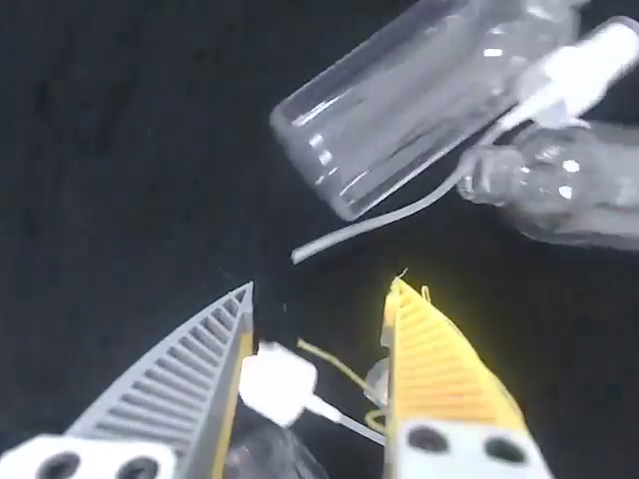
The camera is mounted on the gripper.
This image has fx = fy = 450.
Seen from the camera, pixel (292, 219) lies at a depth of 162 millimetres.
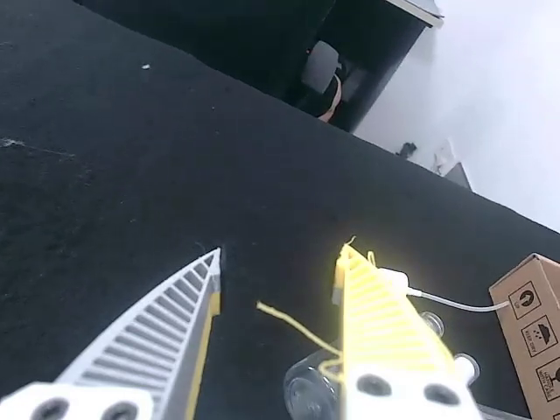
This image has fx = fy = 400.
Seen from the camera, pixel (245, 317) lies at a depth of 226 millimetres.
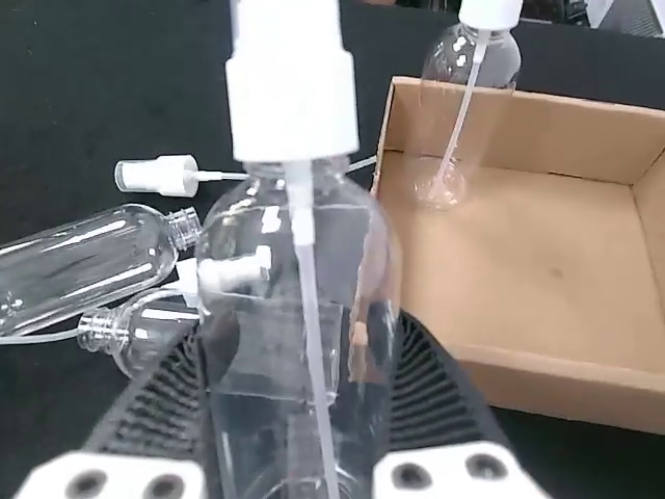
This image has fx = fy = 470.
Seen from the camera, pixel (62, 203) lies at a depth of 259 millimetres.
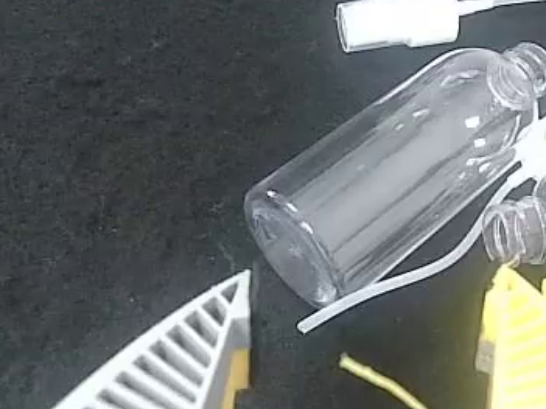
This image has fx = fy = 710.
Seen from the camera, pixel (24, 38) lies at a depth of 258 millimetres.
